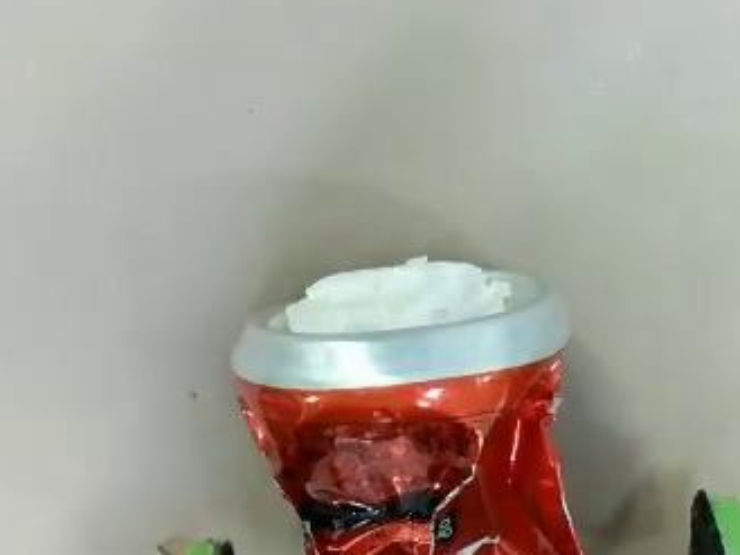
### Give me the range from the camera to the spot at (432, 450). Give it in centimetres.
11.1 centimetres

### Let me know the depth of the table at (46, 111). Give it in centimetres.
14.2 centimetres

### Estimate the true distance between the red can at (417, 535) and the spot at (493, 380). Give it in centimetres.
2.6 centimetres

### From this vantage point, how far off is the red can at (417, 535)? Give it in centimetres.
11.3 centimetres

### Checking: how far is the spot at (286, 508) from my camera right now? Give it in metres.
0.155 metres

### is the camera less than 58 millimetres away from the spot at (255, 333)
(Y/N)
N

